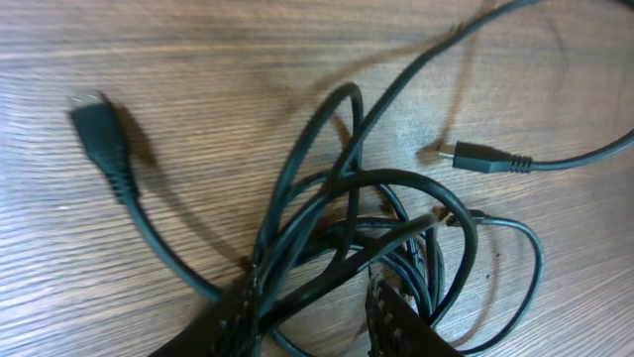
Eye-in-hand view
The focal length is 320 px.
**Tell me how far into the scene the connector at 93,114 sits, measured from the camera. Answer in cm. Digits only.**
11.8

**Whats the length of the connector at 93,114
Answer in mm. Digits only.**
45

